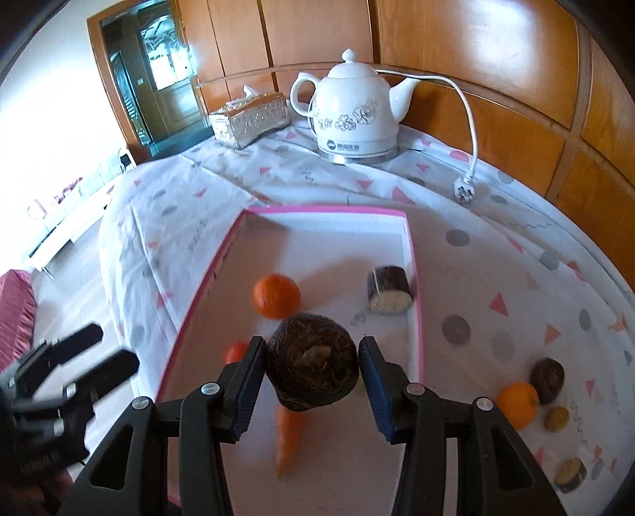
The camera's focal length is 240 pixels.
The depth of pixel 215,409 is 0.069 meters.
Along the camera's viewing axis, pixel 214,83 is 0.797 meters out.
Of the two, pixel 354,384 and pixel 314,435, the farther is pixel 314,435.
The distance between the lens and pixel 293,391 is 0.102 meters.
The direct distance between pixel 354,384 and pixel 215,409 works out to 0.066 meters.
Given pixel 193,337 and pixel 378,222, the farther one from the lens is pixel 378,222.
